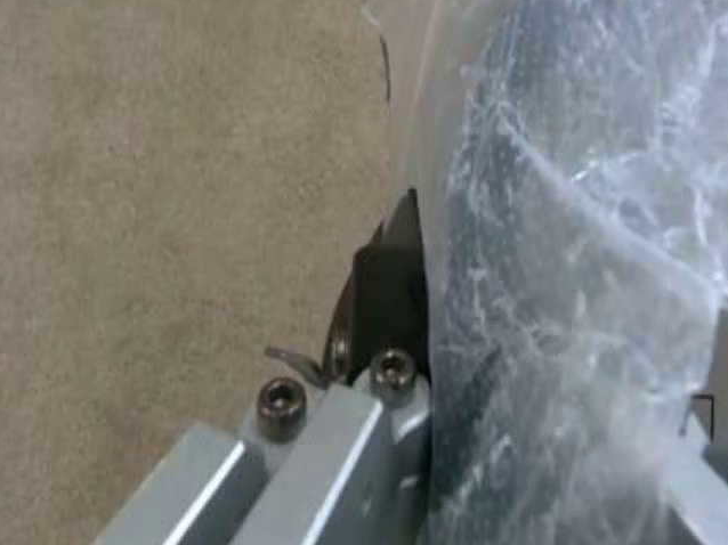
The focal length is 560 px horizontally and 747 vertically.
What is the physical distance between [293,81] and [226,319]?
0.171m

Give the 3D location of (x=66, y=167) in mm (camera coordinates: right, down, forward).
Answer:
(-241, -64, 457)

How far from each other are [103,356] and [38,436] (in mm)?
57

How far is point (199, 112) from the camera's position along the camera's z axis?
1.570 feet

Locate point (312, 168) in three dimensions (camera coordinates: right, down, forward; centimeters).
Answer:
(-4.2, -6.6, 47.0)

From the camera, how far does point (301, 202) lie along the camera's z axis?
0.461 metres

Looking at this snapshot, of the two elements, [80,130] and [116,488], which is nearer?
[116,488]

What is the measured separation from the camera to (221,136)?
473 millimetres

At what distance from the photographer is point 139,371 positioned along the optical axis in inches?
16.43

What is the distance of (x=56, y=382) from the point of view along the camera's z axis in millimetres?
412

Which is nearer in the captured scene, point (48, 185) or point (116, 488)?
point (116, 488)

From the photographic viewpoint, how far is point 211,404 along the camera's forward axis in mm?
414

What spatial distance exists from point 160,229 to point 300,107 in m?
0.140

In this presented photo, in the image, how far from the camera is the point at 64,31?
490 millimetres

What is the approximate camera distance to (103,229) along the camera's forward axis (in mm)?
445

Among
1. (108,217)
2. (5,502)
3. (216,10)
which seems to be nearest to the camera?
(5,502)

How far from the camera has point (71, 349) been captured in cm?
41.9

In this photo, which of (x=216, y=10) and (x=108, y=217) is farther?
(x=216, y=10)

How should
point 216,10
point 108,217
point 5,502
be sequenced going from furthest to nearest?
point 216,10 → point 108,217 → point 5,502

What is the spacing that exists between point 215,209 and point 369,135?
13.8 cm

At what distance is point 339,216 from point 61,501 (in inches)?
9.90

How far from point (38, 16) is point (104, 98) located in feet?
0.301

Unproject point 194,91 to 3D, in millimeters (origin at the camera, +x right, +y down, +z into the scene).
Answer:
(-145, -118, 483)
